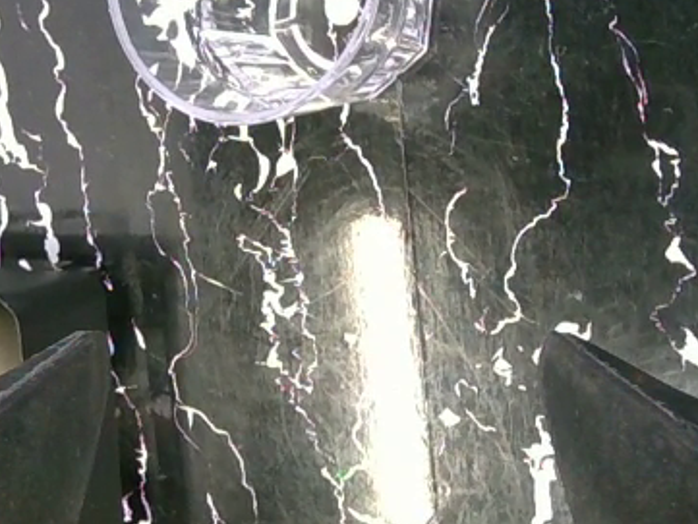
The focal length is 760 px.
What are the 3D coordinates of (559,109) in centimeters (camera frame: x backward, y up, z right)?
(-26.1, 5.3, 7.2)

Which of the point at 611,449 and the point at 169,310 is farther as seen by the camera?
the point at 169,310

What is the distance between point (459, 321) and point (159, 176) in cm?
14.1

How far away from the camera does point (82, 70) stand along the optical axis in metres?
0.328

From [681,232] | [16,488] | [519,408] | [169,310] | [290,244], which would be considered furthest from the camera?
[169,310]

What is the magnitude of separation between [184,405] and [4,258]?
0.382ft

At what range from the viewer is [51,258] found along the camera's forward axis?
0.350 m

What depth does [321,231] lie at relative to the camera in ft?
0.984

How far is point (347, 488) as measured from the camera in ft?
1.035

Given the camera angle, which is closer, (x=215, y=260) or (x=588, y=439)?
(x=588, y=439)

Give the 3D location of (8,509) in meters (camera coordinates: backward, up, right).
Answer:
(-0.103, -0.034, -0.047)

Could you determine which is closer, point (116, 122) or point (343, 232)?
point (343, 232)

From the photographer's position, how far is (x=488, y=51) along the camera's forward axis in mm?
267

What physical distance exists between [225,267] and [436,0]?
13.6 centimetres

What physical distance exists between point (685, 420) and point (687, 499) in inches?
0.44

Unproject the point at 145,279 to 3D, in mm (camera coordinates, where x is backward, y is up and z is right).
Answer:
(-334, -8, -90)

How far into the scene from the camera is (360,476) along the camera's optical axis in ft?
1.025

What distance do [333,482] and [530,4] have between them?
0.201 meters

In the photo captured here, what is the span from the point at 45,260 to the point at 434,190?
0.190m

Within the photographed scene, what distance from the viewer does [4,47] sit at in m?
0.340

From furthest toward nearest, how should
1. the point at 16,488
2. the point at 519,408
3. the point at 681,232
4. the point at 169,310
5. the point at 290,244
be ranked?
1. the point at 169,310
2. the point at 290,244
3. the point at 519,408
4. the point at 681,232
5. the point at 16,488

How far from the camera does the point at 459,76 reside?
0.272m

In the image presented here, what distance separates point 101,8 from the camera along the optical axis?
12.56 inches
